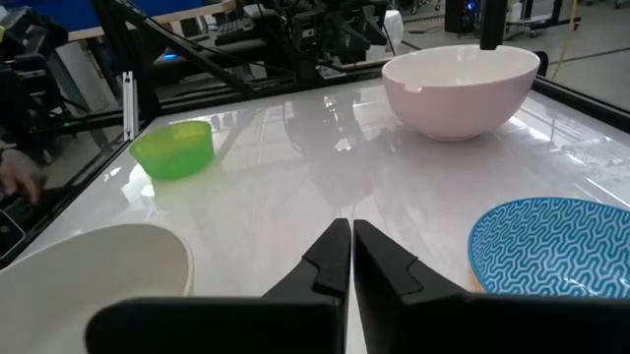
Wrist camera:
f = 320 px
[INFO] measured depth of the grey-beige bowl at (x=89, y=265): 26.5 centimetres
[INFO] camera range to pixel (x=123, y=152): 50.7 centimetres
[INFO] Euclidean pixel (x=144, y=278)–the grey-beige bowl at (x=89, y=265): 4.8 centimetres
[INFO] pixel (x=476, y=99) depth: 33.5 centimetres
